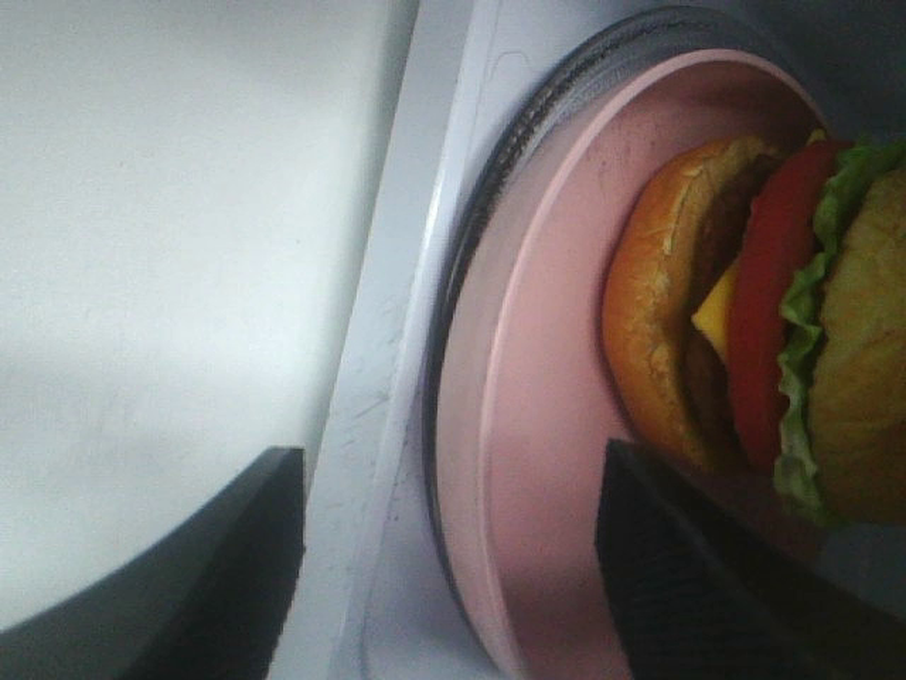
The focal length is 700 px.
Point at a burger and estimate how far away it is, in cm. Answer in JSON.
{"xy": [753, 319], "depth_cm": 17.1}
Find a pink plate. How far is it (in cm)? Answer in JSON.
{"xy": [530, 414], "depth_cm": 20.1}
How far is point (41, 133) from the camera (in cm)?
16.6
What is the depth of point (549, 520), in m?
0.21
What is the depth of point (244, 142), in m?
0.20
